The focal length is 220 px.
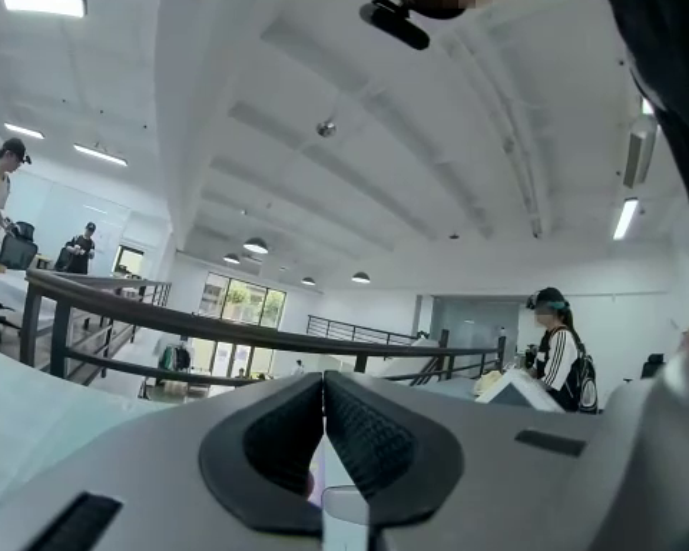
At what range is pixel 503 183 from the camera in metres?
2.940

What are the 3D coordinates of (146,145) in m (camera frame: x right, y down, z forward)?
(-3.610, -2.454, 2.664)

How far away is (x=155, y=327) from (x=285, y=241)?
5.828 m

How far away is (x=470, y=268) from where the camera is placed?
4.832 metres

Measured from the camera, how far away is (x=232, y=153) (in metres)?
3.319

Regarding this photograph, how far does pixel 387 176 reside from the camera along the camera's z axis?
356.3cm

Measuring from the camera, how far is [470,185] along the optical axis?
324.0 cm

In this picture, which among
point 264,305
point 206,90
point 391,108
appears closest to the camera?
point 206,90

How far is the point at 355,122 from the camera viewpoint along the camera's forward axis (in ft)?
8.201

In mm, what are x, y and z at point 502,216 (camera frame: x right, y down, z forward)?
(3163, -1148, 3795)

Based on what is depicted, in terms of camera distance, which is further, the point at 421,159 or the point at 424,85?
the point at 421,159

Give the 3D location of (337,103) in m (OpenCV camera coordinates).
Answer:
(-0.044, -2.116, 2.238)

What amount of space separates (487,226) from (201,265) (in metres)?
7.296

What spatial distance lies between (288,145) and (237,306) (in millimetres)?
4438

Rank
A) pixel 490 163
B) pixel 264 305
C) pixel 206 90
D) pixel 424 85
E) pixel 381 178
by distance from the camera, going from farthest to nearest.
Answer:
pixel 264 305
pixel 381 178
pixel 490 163
pixel 424 85
pixel 206 90

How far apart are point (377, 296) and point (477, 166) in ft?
14.146

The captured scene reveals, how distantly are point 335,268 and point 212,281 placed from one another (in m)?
3.795

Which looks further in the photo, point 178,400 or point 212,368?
point 212,368

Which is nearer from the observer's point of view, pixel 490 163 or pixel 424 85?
pixel 424 85

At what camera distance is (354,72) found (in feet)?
5.856

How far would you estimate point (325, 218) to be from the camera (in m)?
5.032

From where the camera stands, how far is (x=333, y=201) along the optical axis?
463.9cm

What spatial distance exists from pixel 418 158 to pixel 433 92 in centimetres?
92.2
